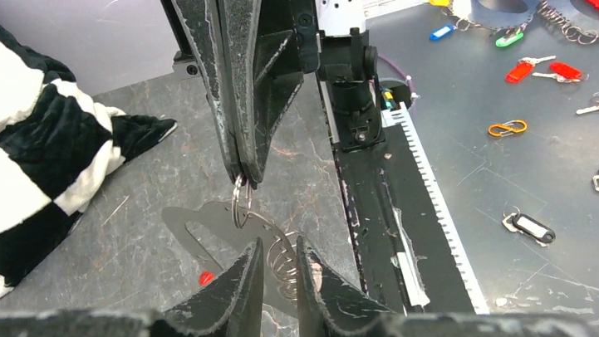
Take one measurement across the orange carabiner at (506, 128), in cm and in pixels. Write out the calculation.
Real size ≈ 5.5 cm
Edges: (488, 132), (527, 124)
Size in pixels = √((527 - 488)² + (132 - 124)²) = 40 px
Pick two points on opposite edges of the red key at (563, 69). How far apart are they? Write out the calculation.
Real size ≈ 4.9 cm
Edges: (550, 63), (581, 78)
Size in pixels = √((581 - 550)² + (78 - 63)²) = 34 px
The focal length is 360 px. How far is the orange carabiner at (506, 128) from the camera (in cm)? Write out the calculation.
Depth = focal length · real size / size in pixels = 360 · 5.5 / 40 = 49.5 cm
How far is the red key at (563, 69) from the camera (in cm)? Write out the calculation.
Depth = focal length · real size / size in pixels = 360 · 4.9 / 34 = 51.9 cm
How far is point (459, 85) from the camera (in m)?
0.59
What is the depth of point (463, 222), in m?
0.46
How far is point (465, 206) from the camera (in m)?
0.47
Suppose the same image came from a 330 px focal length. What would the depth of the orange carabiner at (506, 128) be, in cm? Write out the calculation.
Depth = focal length · real size / size in pixels = 330 · 5.5 / 40 = 45.4 cm
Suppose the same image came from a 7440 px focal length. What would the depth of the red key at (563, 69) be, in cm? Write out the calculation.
Depth = focal length · real size / size in pixels = 7440 · 4.9 / 34 = 1072.2 cm
